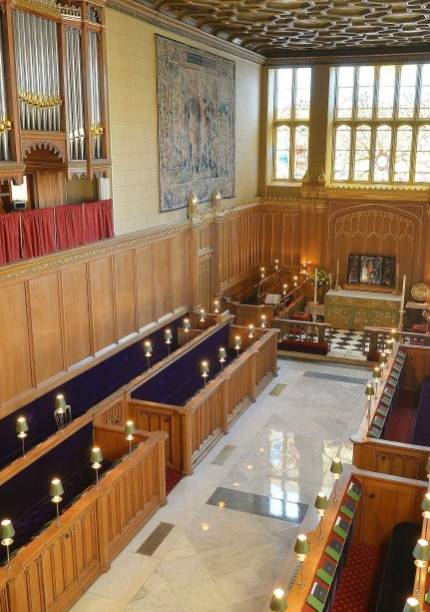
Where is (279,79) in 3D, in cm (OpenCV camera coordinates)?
(204, -709, 2008)

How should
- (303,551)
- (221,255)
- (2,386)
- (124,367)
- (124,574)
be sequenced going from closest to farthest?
(303,551), (124,574), (2,386), (124,367), (221,255)

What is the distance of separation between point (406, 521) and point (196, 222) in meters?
9.35

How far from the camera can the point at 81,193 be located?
1159 cm

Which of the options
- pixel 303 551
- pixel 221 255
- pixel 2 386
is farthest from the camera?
pixel 221 255

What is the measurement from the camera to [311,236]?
66.1 feet

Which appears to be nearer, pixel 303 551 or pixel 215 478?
pixel 303 551

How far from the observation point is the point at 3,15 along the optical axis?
26.9 ft

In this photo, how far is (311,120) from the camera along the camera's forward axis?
64.3 feet

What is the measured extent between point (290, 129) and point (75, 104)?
37.5ft

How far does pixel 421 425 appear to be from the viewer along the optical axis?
10345mm

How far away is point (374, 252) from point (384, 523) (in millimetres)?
12927

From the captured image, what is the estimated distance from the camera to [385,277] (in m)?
19.5

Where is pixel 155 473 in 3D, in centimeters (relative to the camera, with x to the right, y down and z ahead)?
(-82, 230, 882)

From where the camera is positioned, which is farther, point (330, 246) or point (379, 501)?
point (330, 246)

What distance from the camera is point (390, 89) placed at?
19.0 m

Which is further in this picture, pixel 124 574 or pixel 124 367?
pixel 124 367

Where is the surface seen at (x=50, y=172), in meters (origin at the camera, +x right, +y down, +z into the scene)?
(-2.63, -2.14, 10.39)

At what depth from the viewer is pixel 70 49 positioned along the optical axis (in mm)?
9873

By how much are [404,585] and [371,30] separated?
44.7 ft

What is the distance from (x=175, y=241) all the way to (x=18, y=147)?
617 cm

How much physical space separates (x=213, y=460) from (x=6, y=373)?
3.45 m

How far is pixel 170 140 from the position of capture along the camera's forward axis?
45.4 feet
